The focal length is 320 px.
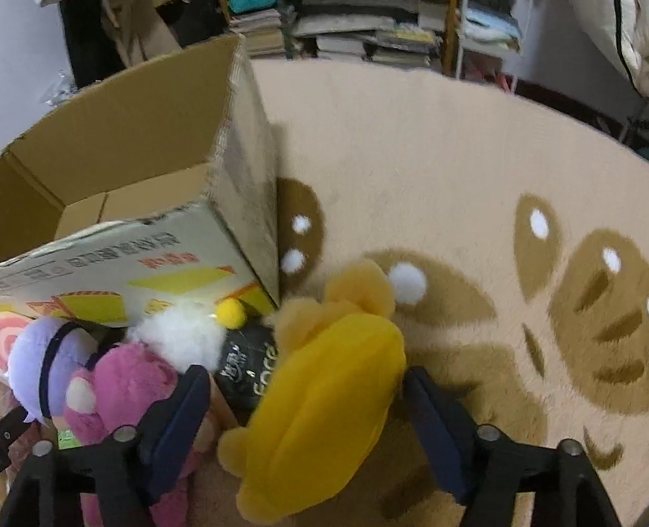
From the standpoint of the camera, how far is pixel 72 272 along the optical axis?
11.5 cm

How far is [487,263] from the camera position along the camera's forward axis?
19.2 cm

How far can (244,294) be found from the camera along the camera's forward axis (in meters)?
0.157

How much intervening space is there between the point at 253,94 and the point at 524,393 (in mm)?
242

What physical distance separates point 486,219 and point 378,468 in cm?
18.1

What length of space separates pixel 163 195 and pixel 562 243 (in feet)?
1.076

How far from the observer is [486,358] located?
0.163m

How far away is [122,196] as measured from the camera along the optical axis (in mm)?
248

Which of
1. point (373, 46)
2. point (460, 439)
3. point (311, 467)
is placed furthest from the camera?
point (373, 46)

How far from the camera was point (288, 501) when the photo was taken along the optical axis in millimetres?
92

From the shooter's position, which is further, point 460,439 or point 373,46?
point 373,46

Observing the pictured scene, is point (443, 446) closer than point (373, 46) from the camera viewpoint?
Yes

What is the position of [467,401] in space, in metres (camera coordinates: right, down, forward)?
(0.082, 0.076, 0.153)

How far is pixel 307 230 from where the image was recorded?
21.6cm

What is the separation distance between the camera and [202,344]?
14.5cm

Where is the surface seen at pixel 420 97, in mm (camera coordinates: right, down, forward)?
(103, -178, 293)

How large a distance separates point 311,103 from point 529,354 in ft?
0.964

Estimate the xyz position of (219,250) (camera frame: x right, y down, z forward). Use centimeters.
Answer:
(-4.1, -0.6, 12.0)

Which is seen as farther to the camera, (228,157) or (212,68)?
(212,68)

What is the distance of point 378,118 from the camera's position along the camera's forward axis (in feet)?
0.897

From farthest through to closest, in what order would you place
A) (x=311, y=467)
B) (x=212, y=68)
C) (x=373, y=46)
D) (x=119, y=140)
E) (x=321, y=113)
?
(x=373, y=46)
(x=321, y=113)
(x=119, y=140)
(x=212, y=68)
(x=311, y=467)

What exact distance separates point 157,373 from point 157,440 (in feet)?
0.226
